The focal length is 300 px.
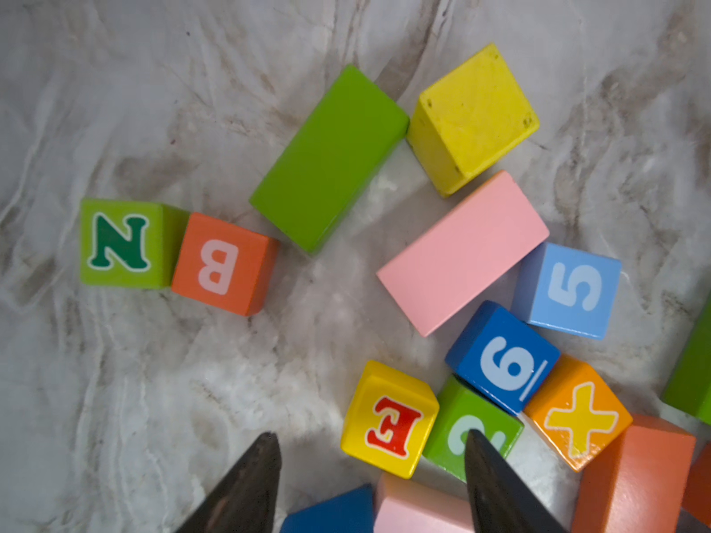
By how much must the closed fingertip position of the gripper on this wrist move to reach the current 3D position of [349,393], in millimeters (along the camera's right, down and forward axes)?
(-8, -5, 28)

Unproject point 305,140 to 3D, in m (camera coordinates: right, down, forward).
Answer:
(-0.016, -0.040, 0.103)

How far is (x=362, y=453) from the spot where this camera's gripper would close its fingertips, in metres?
0.013

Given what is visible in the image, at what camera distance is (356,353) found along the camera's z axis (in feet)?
0.398

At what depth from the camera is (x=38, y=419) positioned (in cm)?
12.8

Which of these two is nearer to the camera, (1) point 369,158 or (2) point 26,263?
(1) point 369,158

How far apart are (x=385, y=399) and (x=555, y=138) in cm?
11.7

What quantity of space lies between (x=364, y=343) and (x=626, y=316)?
0.110 metres

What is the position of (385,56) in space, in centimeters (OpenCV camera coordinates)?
(1.2, -7.7, 12.0)

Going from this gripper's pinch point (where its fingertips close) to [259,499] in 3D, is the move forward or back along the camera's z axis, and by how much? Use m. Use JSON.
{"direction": "back", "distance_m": 0.023}

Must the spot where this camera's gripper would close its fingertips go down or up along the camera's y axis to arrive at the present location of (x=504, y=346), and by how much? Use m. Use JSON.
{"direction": "up", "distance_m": 0.026}

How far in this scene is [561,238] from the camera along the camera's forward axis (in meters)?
0.119

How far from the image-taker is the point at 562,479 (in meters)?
0.118

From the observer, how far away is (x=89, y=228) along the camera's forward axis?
108 mm

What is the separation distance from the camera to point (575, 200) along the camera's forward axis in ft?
0.389

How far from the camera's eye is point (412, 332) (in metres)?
0.120

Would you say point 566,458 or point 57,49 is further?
point 57,49

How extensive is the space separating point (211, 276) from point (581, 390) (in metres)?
0.136

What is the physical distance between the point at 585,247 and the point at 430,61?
0.309 ft

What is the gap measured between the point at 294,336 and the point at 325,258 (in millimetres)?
32

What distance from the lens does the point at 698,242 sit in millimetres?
116

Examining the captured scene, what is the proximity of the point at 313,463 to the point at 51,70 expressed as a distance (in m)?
0.178

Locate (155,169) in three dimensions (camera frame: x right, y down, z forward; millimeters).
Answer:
(-78, -35, 124)

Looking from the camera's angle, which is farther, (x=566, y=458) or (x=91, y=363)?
(x=91, y=363)

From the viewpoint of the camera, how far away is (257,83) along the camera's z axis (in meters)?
0.122
